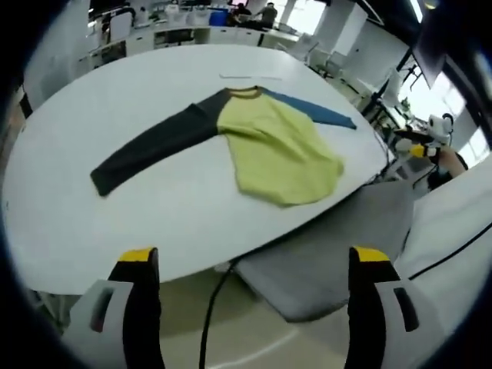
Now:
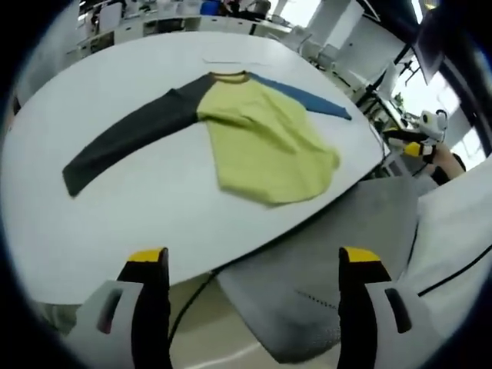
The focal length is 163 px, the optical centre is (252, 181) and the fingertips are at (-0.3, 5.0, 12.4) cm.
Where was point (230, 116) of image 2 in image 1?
[245, 129]
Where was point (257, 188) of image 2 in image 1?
[271, 192]
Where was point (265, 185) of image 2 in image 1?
[278, 189]
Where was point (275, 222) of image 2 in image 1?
[286, 220]
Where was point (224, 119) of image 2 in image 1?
[241, 132]
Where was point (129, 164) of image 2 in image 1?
[157, 170]
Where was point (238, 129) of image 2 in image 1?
[253, 141]
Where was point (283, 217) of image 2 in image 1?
[293, 216]
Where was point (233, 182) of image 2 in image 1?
[250, 187]
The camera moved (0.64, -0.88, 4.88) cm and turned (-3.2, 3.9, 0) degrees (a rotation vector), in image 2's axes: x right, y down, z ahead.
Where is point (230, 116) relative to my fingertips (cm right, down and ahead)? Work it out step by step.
Same point in image 1: (245, 129)
Lens distortion: small
With the camera's turn undone = (245, 129) rotated by (3.2, -3.9, 0) degrees = (234, 118)
Disparity in x = 234 - 230 = 4 px, too small to triangulate
Estimated depth: about 31.3 cm
Right of the camera: about -4.5 cm
Down from the camera: about -13.2 cm
From the fingertips = (right, down, depth) - fingertips = (-4.5, -13.2, 31.3) - (-0.3, 5.0, 12.4) = (-4.2, -18.2, 18.9) cm
Would the fingertips close on that exact spot? no
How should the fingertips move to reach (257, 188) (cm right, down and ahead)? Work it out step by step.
Same point in image 1: (271, 192)
Lens distortion: small
With the camera's turn undone = (271, 192) rotated by (3.2, -3.9, 0) degrees = (260, 183)
Disparity in y = 183 - 188 = -5 px, too small to triangulate
Estimated depth: about 26.7 cm
Right of the camera = (x - centre x) * depth / focal length = (257 - 252) * 26.7 / 163 = 0.8 cm
Down from the camera = (y - centre y) * depth / focal length = (188 - 181) * 26.7 / 163 = 1.1 cm
From the fingertips = (right, down, depth) - fingertips = (0.8, 1.1, 26.7) - (-0.3, 5.0, 12.4) = (1.1, -3.9, 14.3) cm
Would the fingertips close on that exact spot? no
